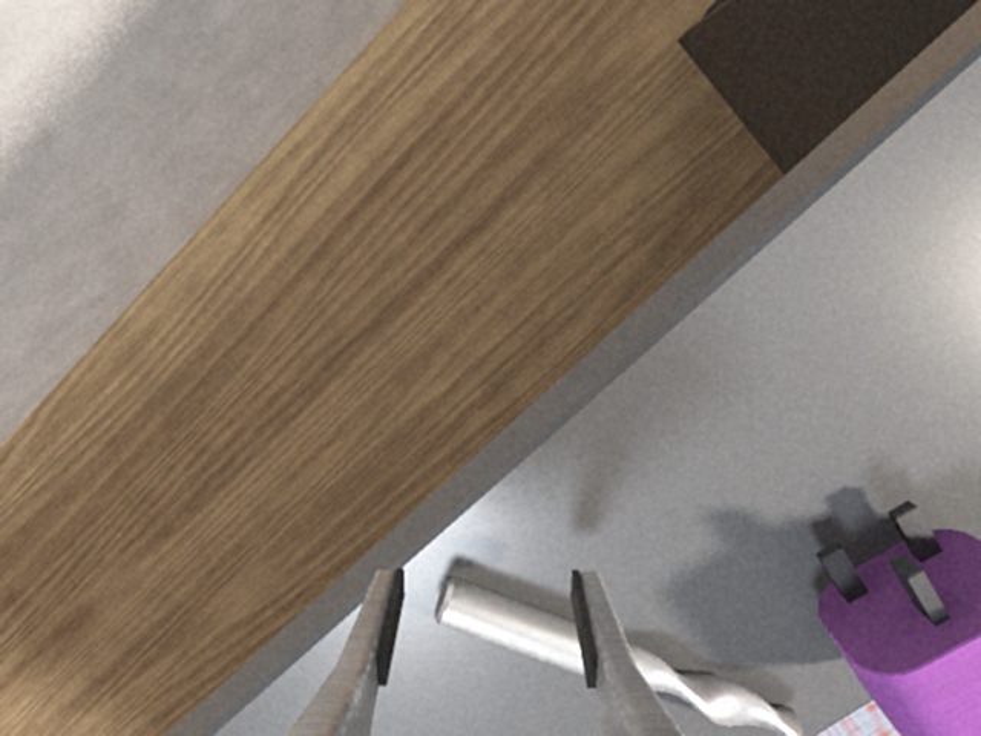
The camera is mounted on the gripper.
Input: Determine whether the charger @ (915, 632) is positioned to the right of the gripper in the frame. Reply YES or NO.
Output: YES
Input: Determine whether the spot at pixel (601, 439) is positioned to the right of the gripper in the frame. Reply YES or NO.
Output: YES
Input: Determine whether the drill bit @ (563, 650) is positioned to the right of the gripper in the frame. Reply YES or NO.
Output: YES
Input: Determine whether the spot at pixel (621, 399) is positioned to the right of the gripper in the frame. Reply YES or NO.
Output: YES
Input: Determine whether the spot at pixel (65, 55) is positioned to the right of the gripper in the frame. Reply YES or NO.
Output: NO
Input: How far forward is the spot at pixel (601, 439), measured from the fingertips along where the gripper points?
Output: 1.8 cm or so.
